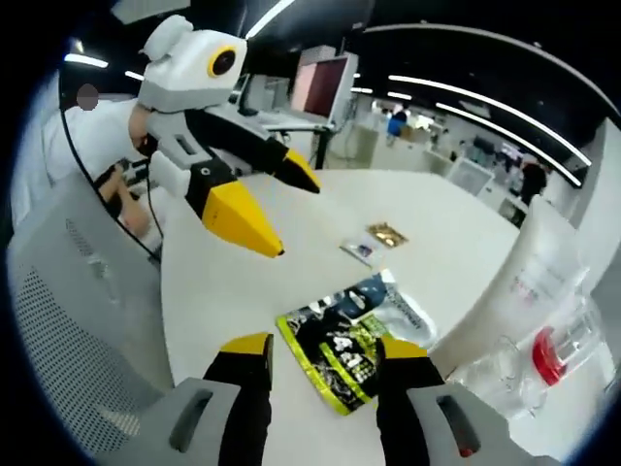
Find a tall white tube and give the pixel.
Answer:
[505,301]

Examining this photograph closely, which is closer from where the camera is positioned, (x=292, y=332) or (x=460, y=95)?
(x=292, y=332)

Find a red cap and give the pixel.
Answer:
(548, 350)

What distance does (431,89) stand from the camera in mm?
3292

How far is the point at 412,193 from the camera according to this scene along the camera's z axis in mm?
585

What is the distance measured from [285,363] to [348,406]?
6.9cm

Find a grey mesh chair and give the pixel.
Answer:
[68, 321]

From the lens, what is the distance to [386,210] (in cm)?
44.6

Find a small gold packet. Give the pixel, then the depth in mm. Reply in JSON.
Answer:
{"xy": [388, 233], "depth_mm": 366}

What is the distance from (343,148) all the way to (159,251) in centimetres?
344.0

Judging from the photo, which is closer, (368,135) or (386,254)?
(386,254)

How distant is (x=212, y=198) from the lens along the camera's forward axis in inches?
3.21

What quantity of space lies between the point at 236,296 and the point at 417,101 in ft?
17.529

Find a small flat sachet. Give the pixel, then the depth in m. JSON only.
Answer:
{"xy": [360, 249], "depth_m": 0.313}

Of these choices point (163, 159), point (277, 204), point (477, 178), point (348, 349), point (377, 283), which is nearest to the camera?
point (163, 159)

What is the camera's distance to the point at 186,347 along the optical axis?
14.7cm

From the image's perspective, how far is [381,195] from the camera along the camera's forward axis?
1.686 feet

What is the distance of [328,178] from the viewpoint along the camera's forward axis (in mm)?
547

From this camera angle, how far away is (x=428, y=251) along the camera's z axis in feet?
1.126

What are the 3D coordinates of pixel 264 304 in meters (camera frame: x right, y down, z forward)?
(-0.064, 0.068, 0.209)

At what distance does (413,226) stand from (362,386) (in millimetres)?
346

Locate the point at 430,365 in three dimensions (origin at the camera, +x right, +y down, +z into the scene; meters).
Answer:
(0.046, 0.054, 0.068)
